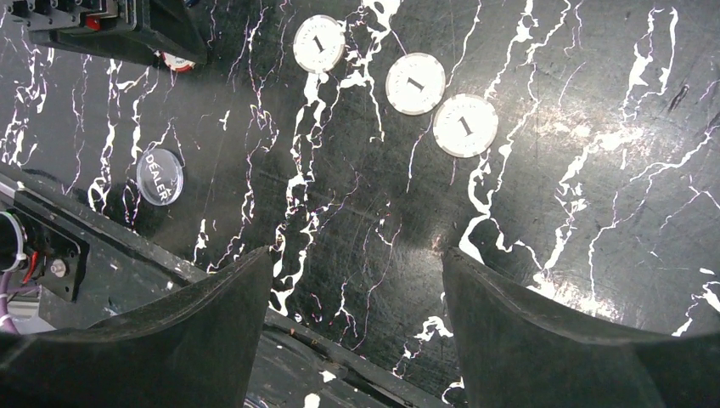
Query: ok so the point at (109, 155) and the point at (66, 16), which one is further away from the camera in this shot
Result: the point at (109, 155)
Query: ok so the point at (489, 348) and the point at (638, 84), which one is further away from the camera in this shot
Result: the point at (638, 84)
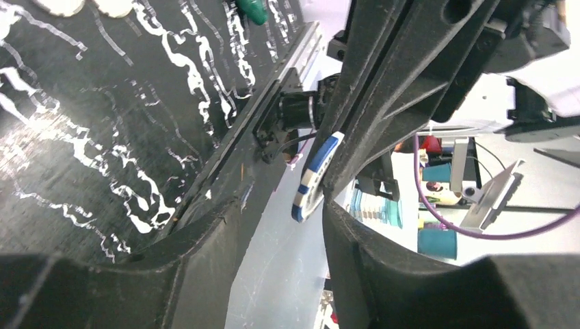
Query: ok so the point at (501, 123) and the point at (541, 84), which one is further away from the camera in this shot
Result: the point at (501, 123)
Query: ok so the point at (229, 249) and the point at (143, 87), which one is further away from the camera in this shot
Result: the point at (143, 87)
